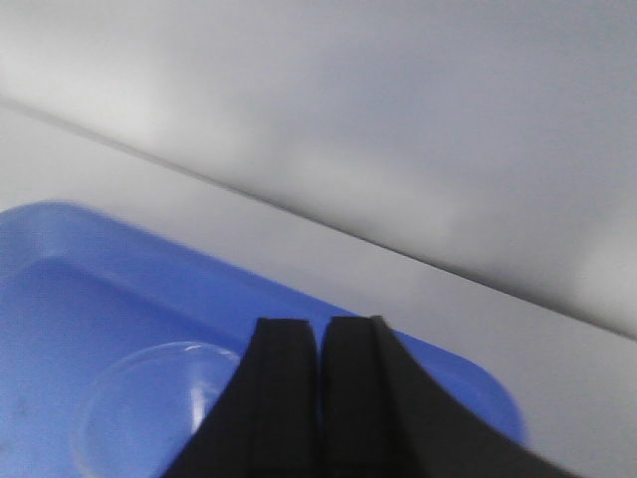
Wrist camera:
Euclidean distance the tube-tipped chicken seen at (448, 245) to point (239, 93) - No tube-tipped chicken in this image
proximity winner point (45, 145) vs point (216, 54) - Point (216, 54)
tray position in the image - (119, 269)
